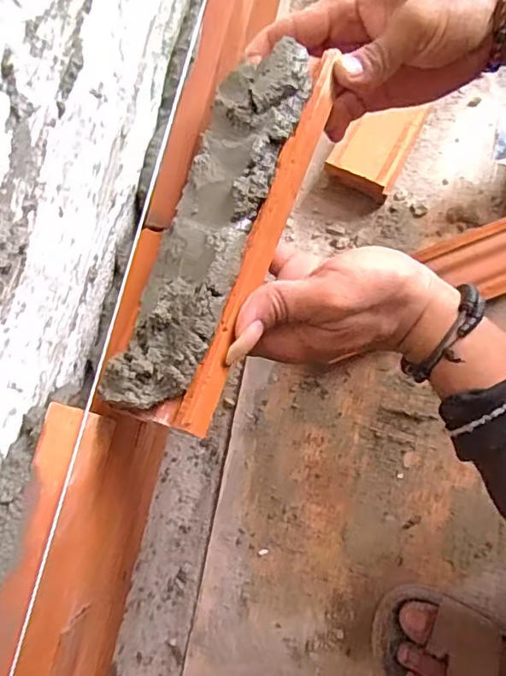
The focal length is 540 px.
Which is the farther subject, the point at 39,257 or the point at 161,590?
the point at 161,590

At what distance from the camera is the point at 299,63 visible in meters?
0.299

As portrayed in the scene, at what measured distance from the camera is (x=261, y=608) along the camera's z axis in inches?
17.67

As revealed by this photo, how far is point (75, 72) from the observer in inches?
8.88

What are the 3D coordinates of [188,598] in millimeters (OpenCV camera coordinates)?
(-55, 221, 456)

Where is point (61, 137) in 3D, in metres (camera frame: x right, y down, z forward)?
(-0.082, -0.086, 0.230)

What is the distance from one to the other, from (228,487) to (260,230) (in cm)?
26.3

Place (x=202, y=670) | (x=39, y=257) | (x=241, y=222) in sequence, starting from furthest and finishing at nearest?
(x=202, y=670), (x=241, y=222), (x=39, y=257)

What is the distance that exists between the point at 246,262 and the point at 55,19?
13.0 cm

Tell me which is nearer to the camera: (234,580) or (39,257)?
(39,257)

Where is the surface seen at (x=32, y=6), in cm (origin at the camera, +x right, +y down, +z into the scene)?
(-7.7, -11.6, 18.8)

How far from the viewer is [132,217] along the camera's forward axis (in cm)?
33.3

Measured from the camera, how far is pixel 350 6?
1.035 feet

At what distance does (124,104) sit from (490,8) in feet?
0.684

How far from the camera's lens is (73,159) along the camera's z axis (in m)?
0.244

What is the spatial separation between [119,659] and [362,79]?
475 millimetres

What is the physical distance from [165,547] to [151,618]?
5.8 centimetres

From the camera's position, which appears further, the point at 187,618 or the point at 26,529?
the point at 187,618

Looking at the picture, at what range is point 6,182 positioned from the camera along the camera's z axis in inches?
7.71

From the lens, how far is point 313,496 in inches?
18.32

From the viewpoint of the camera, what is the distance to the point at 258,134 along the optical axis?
0.283 m

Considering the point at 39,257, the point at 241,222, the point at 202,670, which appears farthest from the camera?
the point at 202,670

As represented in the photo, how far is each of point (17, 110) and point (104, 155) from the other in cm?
8.4
